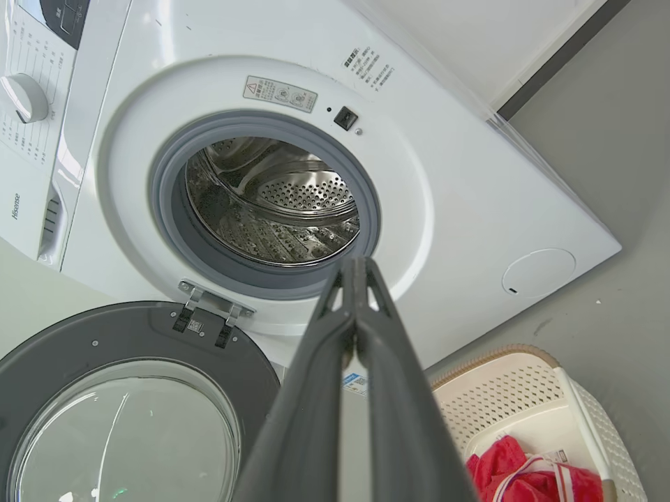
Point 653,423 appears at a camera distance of 40.0 cm.
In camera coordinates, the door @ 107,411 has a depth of 50.2 cm.
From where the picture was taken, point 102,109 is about 41.1 cm away.
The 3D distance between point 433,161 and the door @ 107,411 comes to 57.2 cm.
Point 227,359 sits 60.0 cm from the camera.
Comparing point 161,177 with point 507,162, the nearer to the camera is point 507,162.
